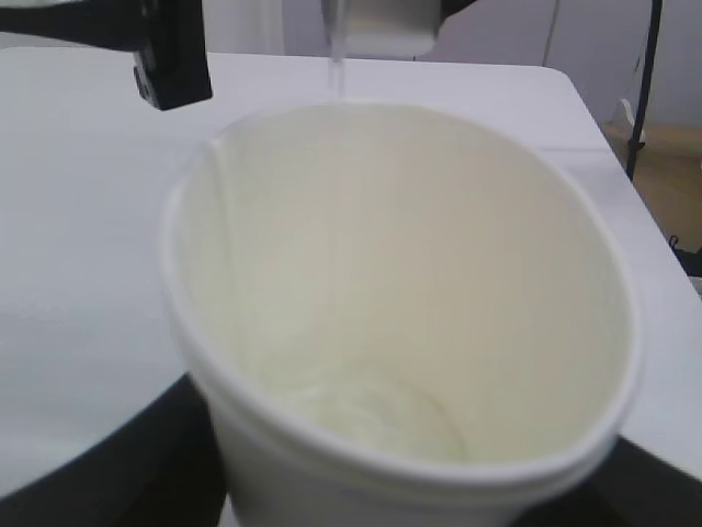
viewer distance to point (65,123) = 40 cm
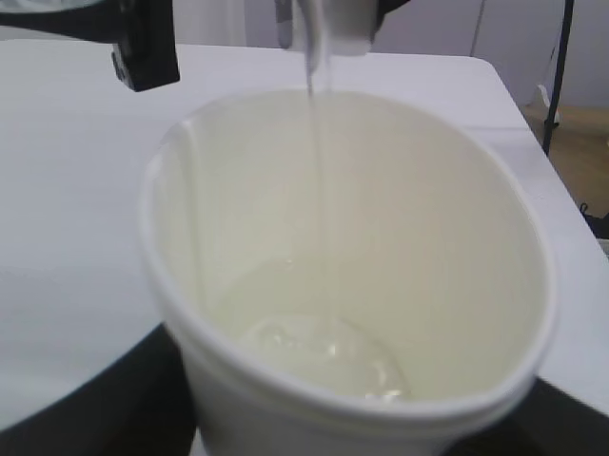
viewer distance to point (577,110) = 146 cm
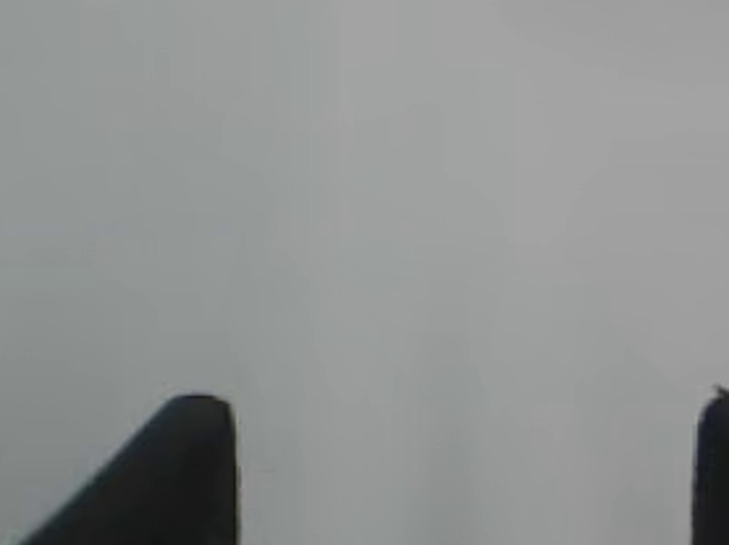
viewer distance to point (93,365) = 25 cm
